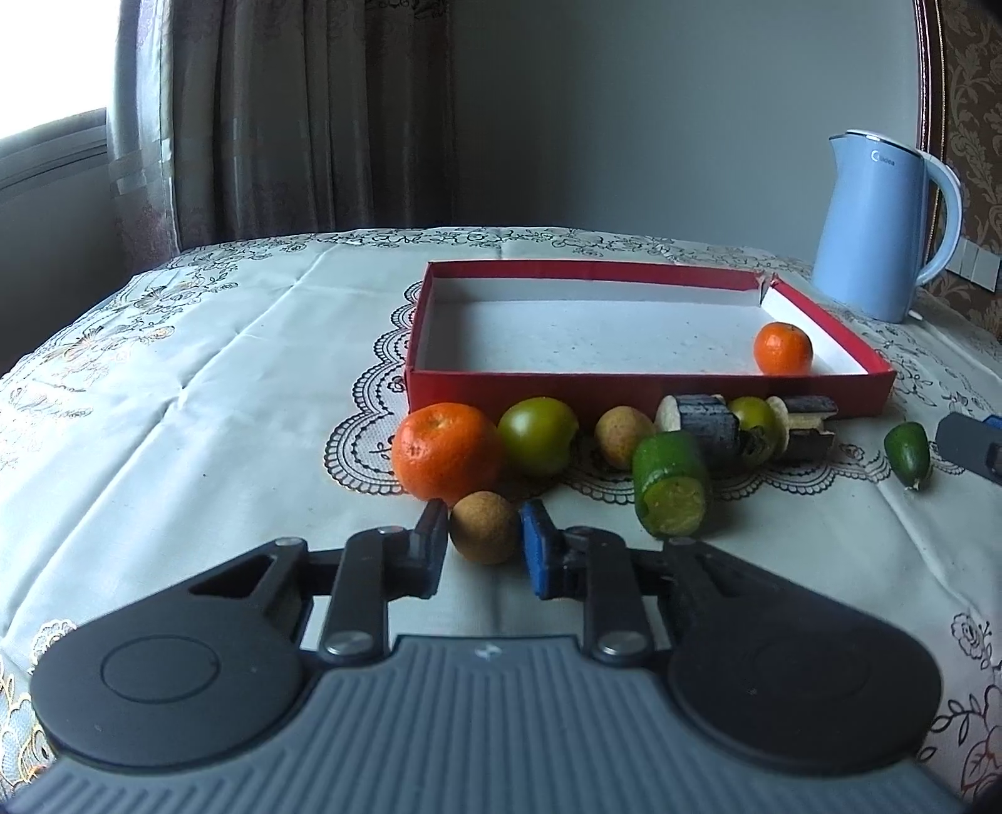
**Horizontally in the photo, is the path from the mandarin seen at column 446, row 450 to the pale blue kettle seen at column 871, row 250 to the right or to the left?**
Right.

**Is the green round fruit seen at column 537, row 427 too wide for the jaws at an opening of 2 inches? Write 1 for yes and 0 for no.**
0

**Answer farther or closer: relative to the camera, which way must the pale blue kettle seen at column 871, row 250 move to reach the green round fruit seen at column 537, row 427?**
Closer.

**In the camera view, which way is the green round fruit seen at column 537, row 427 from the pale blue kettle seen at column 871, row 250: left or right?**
Left.

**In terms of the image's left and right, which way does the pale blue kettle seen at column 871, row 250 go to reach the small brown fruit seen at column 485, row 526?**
Left.

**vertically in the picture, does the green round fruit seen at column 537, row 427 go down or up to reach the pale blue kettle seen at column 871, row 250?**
Up.

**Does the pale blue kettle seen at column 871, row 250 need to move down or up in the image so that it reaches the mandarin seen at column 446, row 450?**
Down.

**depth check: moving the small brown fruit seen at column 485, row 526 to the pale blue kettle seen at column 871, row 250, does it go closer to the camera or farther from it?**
Farther.

